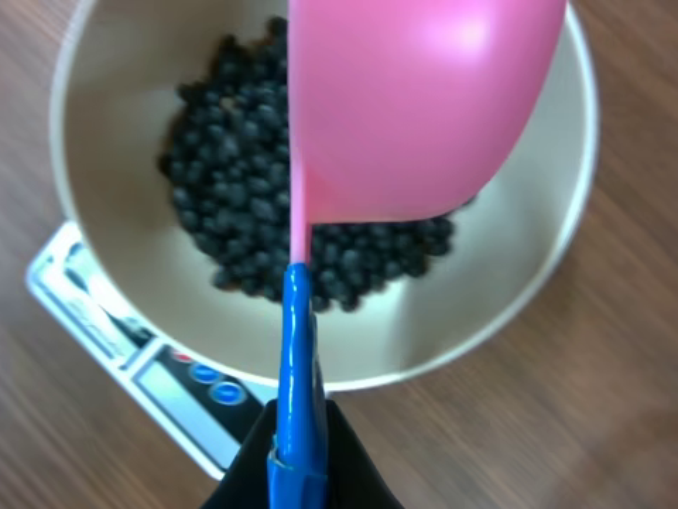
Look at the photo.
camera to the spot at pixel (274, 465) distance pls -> ~0.062 meters
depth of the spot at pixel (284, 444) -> ~0.063 meters
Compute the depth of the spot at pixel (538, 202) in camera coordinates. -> ~0.157 meters
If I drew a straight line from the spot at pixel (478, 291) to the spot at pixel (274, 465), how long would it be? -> ~0.115 meters
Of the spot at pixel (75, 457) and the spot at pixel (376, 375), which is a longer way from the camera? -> The spot at pixel (75, 457)
